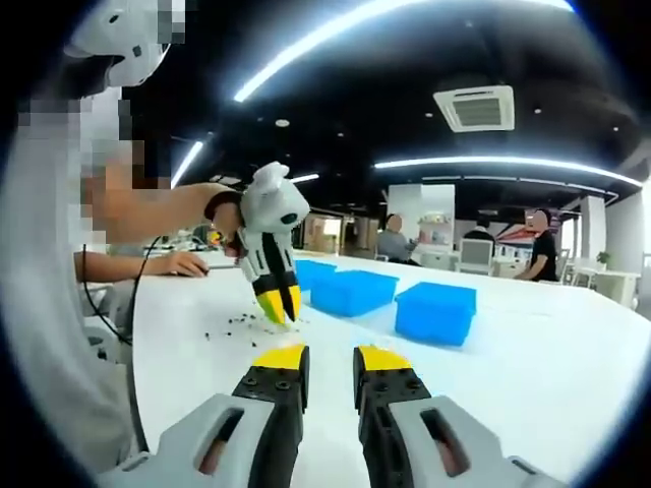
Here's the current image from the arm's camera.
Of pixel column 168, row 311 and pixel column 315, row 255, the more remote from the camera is pixel column 315, row 255.
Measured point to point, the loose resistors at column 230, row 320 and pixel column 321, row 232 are 466.4 centimeters apart.
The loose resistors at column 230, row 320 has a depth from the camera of 28.0 centimeters.
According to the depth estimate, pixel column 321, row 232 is 492.4 centimeters from the camera.
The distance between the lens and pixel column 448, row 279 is 74.7 centimeters.
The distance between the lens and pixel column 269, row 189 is 24.1 centimeters.
